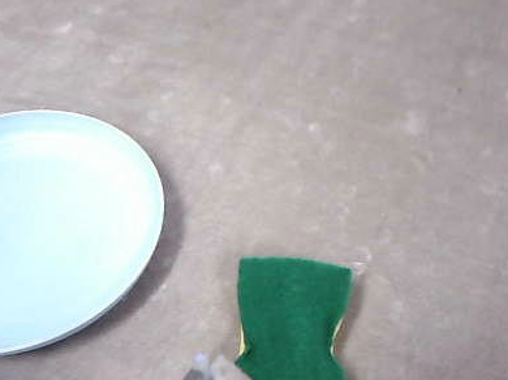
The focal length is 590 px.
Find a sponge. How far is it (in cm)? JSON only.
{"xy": [293, 298], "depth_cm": 33.3}
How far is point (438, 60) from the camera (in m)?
0.486
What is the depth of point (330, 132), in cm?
44.8
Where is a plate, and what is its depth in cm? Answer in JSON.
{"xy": [17, 225], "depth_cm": 40.6}
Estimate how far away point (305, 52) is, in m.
0.499
